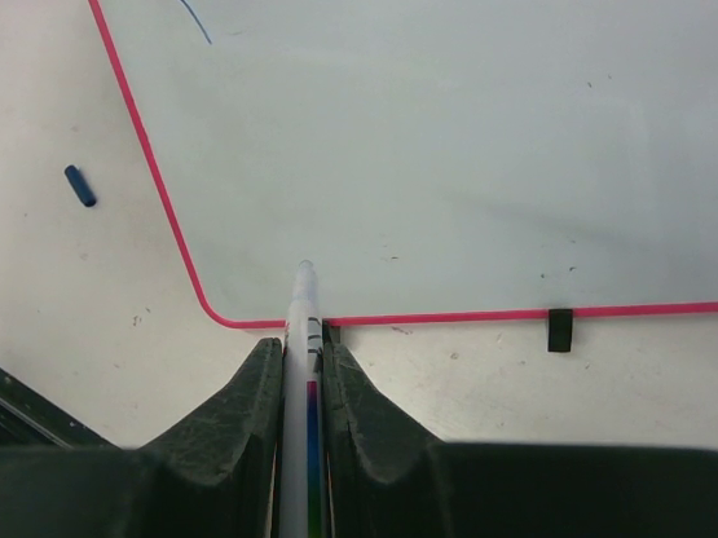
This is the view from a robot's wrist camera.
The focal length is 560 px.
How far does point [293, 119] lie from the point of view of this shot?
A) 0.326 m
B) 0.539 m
A
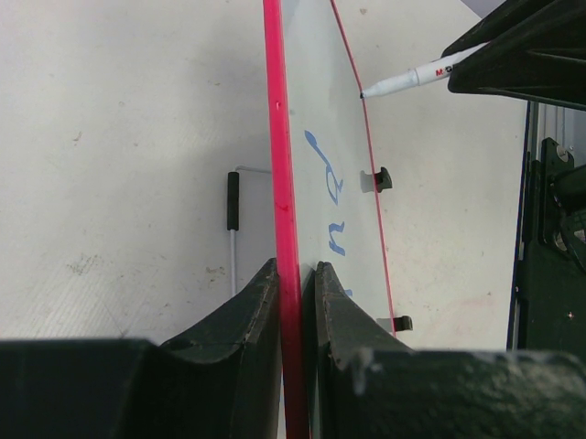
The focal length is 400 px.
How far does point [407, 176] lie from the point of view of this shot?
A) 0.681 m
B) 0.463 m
B
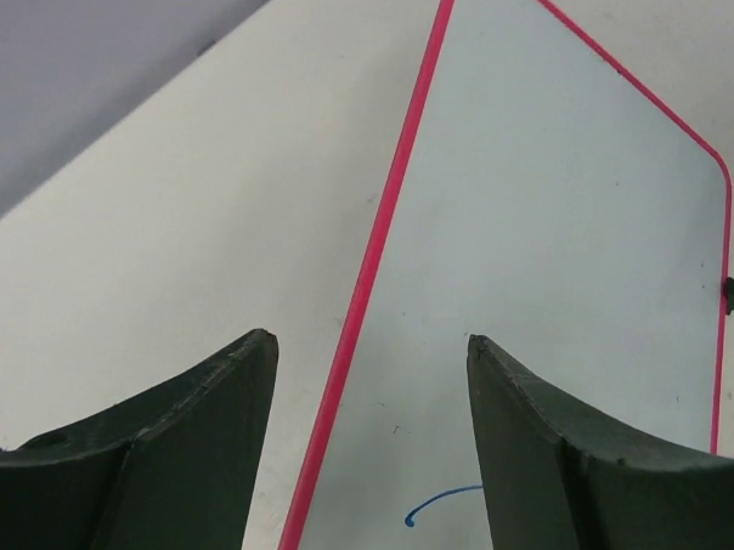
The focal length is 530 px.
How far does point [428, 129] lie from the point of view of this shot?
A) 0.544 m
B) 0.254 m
B
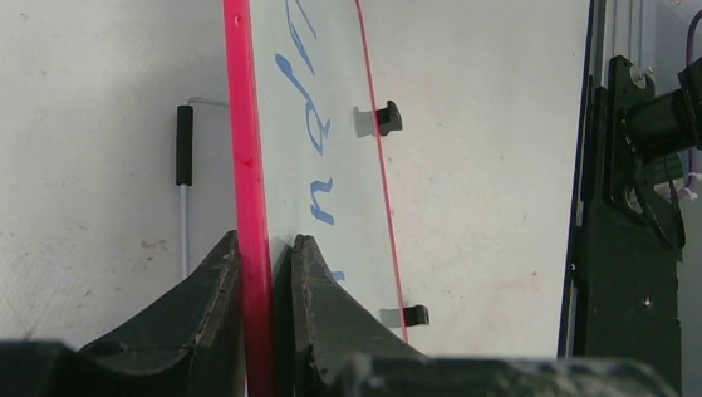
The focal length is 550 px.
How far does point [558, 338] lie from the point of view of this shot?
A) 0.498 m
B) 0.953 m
A
